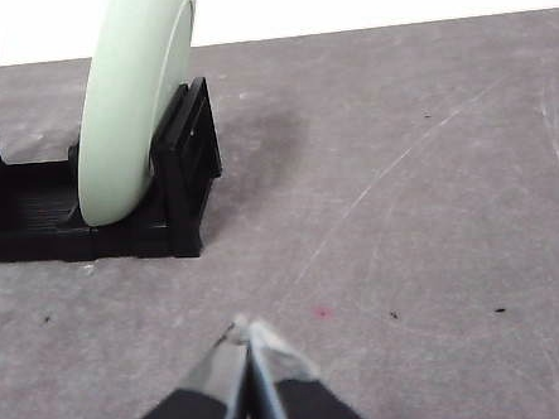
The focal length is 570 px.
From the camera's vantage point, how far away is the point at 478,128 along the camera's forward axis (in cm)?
47.0

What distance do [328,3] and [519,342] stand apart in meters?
0.552

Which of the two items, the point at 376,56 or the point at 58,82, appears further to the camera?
the point at 58,82

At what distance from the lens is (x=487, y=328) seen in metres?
0.287

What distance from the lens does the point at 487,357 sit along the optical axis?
27.2 cm

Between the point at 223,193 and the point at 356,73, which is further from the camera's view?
the point at 356,73

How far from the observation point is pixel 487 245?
343 millimetres

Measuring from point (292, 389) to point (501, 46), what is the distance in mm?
610

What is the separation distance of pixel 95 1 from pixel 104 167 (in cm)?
52.4

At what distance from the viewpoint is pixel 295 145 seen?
483 millimetres

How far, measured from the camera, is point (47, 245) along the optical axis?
36.9 centimetres

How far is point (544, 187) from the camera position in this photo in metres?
0.388

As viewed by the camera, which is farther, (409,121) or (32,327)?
(409,121)

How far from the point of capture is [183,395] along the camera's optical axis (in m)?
0.092

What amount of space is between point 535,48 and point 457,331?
424 mm

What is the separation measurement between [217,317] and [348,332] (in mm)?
73

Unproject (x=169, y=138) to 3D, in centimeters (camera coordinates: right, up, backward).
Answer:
(-6.4, 4.2, -32.9)

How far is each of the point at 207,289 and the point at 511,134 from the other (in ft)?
0.899

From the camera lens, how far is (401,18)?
0.729 meters

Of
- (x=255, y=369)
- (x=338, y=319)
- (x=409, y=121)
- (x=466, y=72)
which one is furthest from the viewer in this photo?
(x=466, y=72)

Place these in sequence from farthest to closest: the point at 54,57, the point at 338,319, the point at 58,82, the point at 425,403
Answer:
the point at 54,57 > the point at 58,82 > the point at 338,319 > the point at 425,403

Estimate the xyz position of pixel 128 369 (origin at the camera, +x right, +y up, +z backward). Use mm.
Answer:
(-78, -82, -287)

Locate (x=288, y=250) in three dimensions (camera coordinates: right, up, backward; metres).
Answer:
(0.006, -0.026, -0.359)
